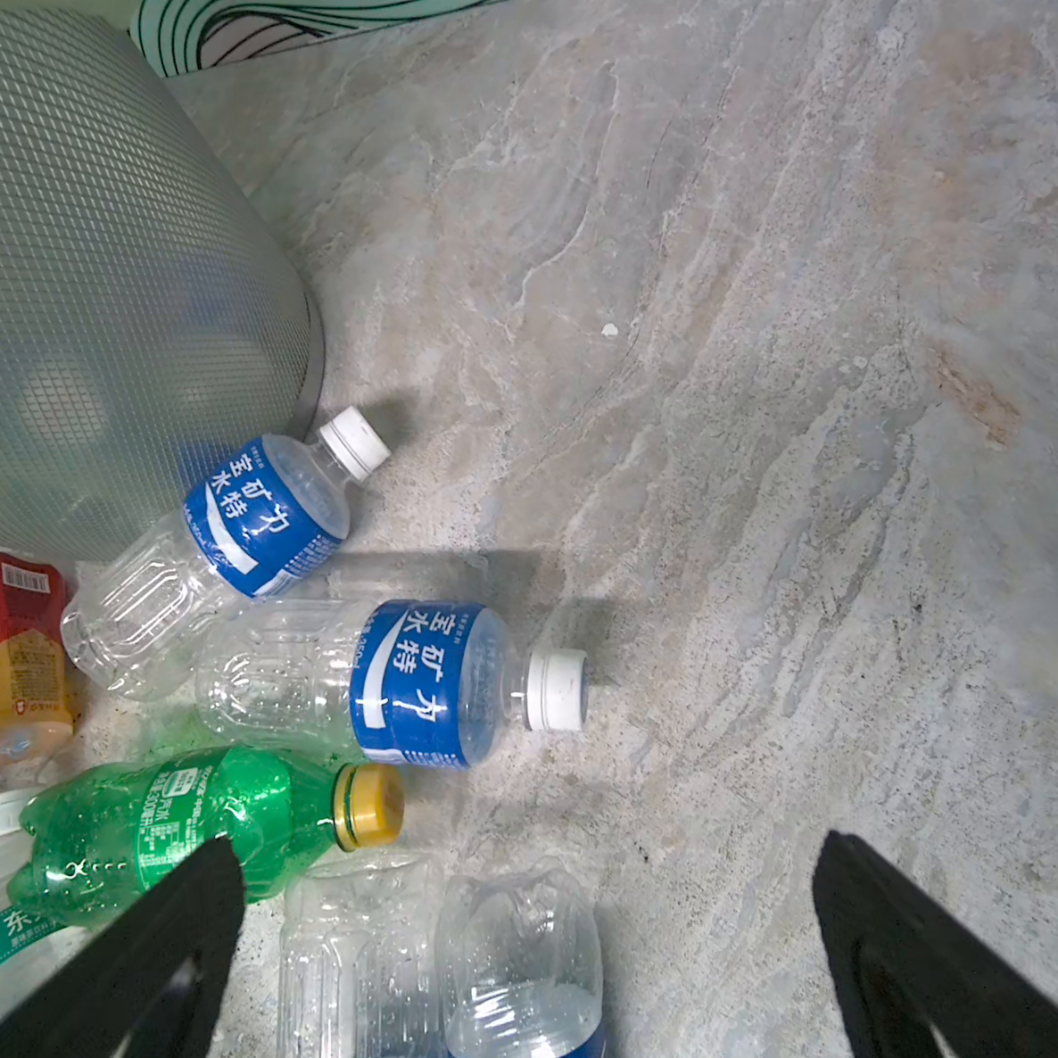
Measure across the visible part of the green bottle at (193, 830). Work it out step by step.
Physical span ≈ 15.3 cm
Edges: (32, 854), (403, 800)
Span in pixels = √((403 − 32)² + (854 − 800)²) = 375 px
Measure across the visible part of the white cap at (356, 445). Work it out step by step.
Physical span ≈ 3.0 cm
Edges: (334, 417), (375, 468)
Span in pixels = √((375 − 334)² + (468 − 417)²) = 65 px
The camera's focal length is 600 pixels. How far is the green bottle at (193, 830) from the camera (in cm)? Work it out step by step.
Depth = focal length × physical span ÷ span in pixels = 600 × 15.3 ÷ 375 = 24.5 cm
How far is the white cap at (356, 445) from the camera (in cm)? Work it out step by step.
Depth = focal length × physical span ÷ span in pixels = 600 × 3.0 ÷ 65 = 27.7 cm
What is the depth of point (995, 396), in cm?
27.1
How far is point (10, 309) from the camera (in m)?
0.200
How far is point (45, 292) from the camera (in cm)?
20.7
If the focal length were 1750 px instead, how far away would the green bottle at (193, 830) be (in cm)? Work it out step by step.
Depth = focal length × physical span ÷ span in pixels = 1750 × 15.3 ÷ 375 = 71.4 cm
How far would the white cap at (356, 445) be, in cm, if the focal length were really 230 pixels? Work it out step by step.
Depth = focal length × physical span ÷ span in pixels = 230 × 3.0 ÷ 65 = 10.6 cm
